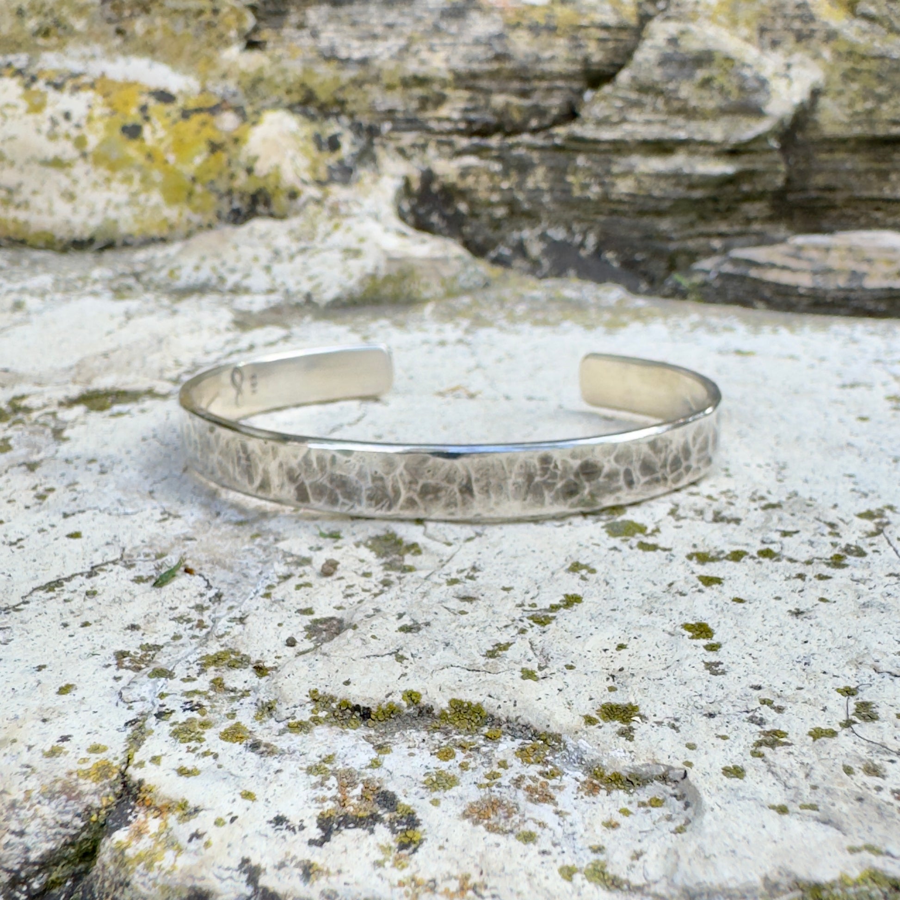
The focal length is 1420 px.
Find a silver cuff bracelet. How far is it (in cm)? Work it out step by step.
Pixel: (445, 464)
Edges: (183, 436), (715, 450)
Size in pixels = sqrt((715 - 183)**2 + (450 - 436)**2) = 532 px
Physical size ~ 6.2 cm
Depth = focal length * physical size / size in pixels = 1420 * 6.2 / 532 = 16.5 cm
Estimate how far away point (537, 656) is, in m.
0.140
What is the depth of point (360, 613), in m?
0.147
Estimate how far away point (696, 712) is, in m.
0.132
